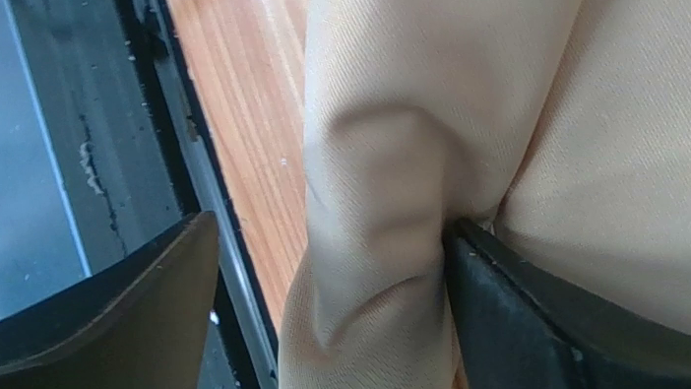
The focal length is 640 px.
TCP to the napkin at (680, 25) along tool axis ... 6mm
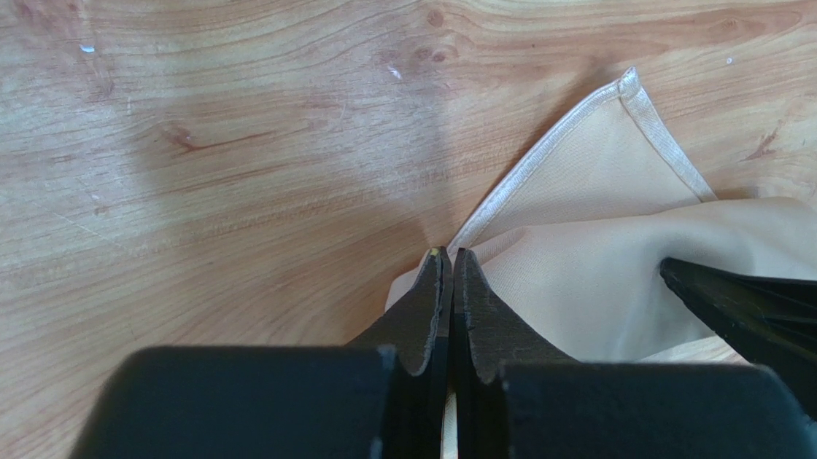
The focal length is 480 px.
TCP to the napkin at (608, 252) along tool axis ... 22mm
